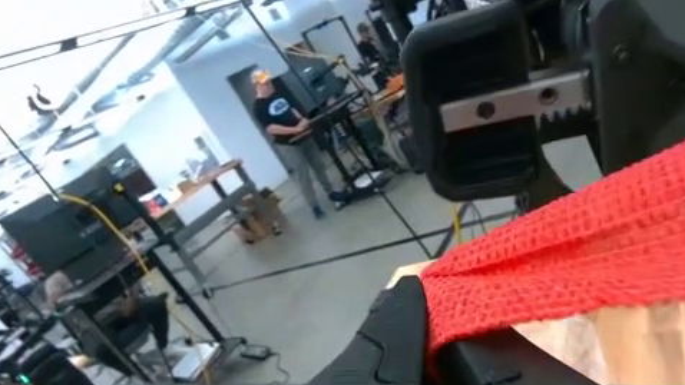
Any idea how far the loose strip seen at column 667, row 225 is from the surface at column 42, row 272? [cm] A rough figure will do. Estimated: 294 centimeters.
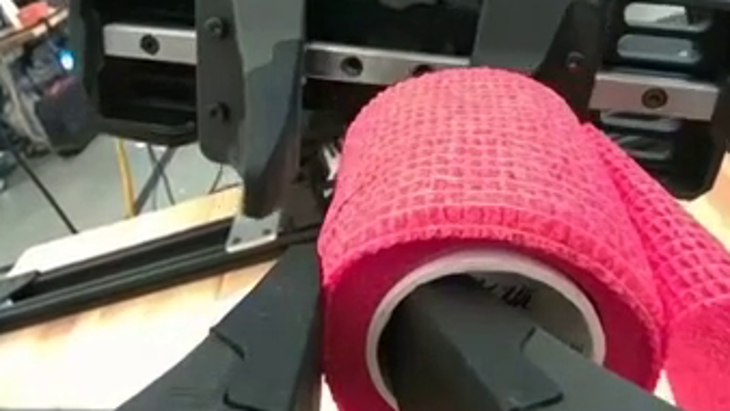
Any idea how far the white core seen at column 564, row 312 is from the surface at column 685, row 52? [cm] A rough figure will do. Estimated: 13 centimeters.
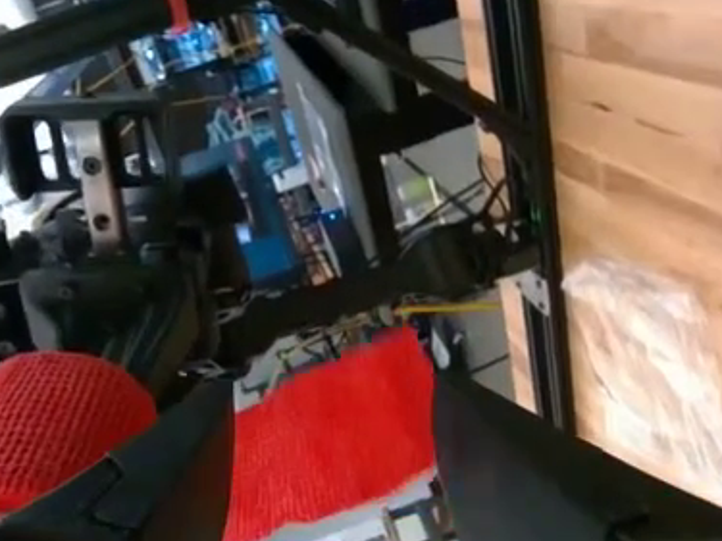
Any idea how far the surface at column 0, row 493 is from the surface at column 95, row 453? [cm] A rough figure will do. Estimated: 2 centimeters.
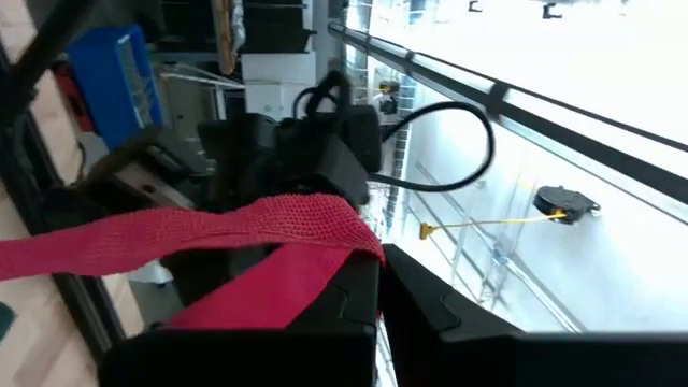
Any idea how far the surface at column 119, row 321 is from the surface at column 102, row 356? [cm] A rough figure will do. Estimated: 7 centimeters.
